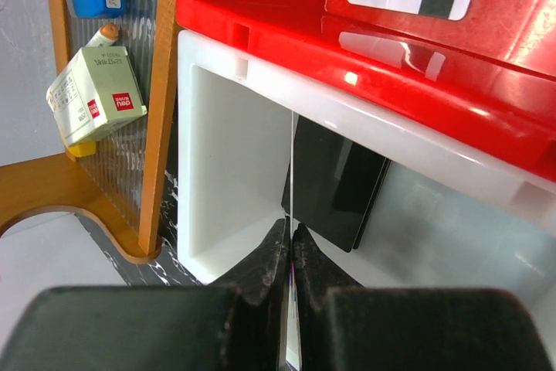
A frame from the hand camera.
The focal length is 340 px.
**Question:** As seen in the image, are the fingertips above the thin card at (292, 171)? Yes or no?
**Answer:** No.

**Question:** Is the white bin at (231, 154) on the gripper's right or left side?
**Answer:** That's left.

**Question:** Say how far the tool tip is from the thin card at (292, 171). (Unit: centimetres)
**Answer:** About 6.0 centimetres from the thin card at (292, 171).

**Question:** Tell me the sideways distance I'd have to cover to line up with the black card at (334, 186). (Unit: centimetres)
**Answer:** 2.4 centimetres right to line up with the black card at (334, 186).

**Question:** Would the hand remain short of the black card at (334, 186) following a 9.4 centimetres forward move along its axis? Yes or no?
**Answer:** no

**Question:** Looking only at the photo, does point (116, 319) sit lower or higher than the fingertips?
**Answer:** In the photo, point (116, 319) appears lower than the fingertips.

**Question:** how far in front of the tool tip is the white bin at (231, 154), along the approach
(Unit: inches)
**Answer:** 1.2 inches.

